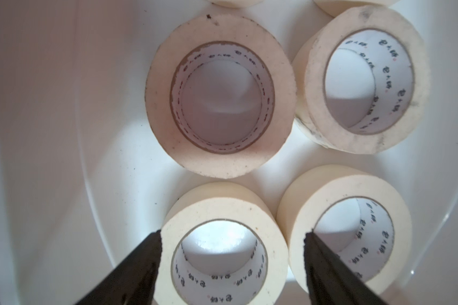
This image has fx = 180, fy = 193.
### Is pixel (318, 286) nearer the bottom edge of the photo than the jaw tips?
yes

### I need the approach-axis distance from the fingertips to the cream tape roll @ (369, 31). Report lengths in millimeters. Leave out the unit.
53

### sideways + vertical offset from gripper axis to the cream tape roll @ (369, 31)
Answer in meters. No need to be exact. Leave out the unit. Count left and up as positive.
(-0.08, 0.09)

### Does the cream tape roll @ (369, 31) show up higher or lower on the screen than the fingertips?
higher

